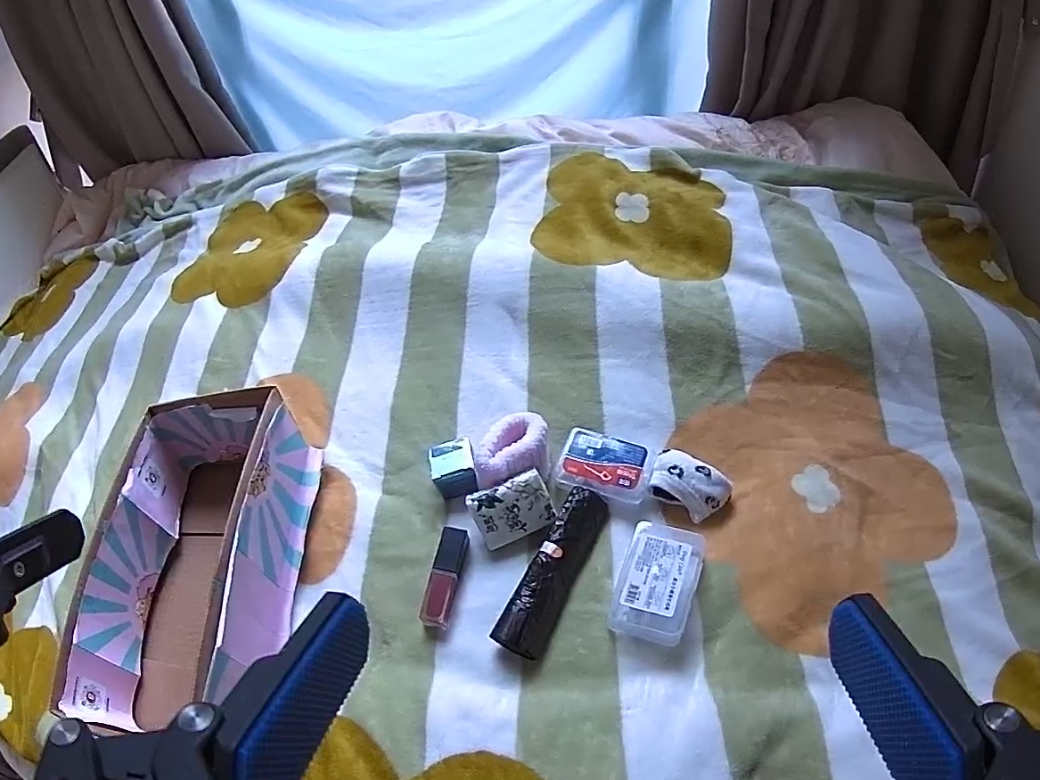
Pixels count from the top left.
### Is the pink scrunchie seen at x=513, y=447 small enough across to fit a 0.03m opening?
no

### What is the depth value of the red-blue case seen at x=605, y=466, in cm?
That's 46.1cm.

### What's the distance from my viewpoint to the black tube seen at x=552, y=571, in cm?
It's 40.7cm away.

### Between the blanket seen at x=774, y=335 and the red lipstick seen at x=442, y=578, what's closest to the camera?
The red lipstick is closer.

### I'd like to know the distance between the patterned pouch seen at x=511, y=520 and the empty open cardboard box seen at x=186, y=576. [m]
About 0.331m, straight-line.

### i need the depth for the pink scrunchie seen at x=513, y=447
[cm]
It's about 44.1cm away.

